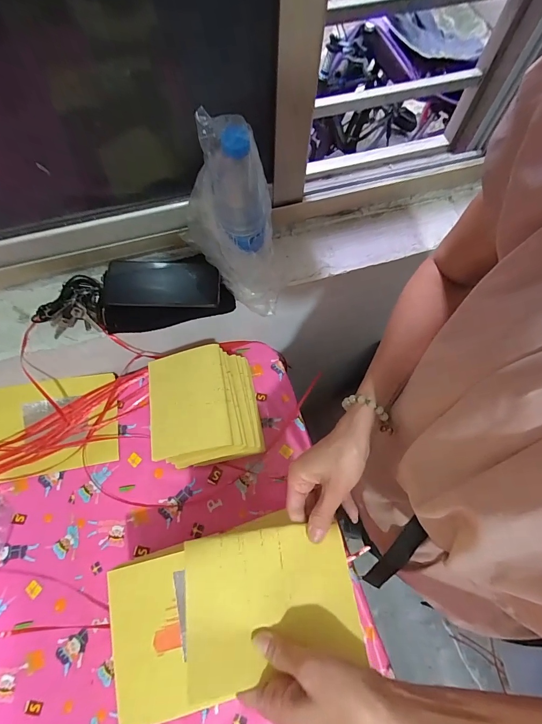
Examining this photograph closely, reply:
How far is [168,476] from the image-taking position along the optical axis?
57.4 centimetres

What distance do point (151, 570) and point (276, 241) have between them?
0.516 meters

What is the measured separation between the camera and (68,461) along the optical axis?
0.574 meters

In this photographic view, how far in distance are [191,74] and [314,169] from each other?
52.5cm

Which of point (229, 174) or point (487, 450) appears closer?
point (487, 450)

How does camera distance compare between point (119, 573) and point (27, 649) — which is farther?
point (27, 649)

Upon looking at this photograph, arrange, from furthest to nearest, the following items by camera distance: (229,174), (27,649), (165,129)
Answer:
1. (165,129)
2. (27,649)
3. (229,174)

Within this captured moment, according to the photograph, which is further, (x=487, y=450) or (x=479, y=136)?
(x=479, y=136)

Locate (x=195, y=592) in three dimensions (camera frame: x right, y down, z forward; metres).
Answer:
(-0.070, 0.212, 0.314)

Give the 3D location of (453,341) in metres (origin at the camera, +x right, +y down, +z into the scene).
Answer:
(0.135, -0.015, 0.259)

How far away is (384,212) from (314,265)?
6.63 inches

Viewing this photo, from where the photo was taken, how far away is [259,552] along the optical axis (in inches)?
13.21

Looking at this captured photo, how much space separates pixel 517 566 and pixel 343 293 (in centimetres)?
49.4

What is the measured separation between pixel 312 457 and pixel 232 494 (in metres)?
0.267

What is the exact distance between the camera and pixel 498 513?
0.627ft

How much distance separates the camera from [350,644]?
29.0 cm

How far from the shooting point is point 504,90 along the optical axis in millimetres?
570

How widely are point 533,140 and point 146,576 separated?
0.525 m

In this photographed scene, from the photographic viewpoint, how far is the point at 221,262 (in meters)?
0.520

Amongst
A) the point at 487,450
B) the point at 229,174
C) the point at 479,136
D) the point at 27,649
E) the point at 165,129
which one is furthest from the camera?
the point at 165,129

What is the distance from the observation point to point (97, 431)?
590mm

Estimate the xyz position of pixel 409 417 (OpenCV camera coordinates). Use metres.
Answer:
(0.126, 0.051, 0.317)

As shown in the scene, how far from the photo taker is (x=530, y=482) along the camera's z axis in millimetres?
186
